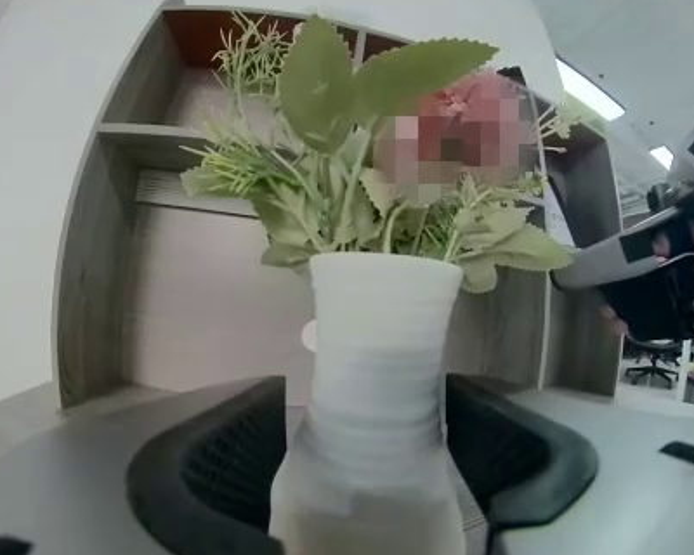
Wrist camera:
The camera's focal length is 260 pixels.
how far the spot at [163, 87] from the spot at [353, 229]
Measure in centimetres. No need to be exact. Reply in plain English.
I get 44 centimeters.

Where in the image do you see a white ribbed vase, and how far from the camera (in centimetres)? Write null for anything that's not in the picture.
[370, 418], 7 centimeters

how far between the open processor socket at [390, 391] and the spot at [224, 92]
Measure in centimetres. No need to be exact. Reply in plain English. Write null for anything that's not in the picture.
null

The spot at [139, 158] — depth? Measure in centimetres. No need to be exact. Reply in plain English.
Looks like 27 centimeters.

